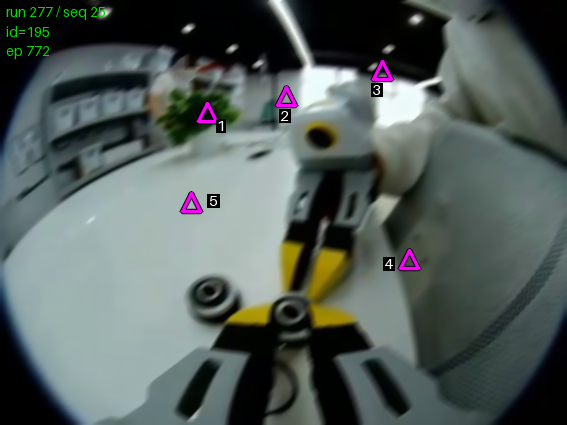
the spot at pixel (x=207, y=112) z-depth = 60 cm
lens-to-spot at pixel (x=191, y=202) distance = 31 cm
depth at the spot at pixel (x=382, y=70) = 336 cm
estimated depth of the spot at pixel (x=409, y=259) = 20 cm
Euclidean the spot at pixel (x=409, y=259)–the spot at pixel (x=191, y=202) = 36 cm
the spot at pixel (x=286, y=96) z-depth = 431 cm
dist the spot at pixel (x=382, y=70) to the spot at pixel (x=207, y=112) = 525 cm
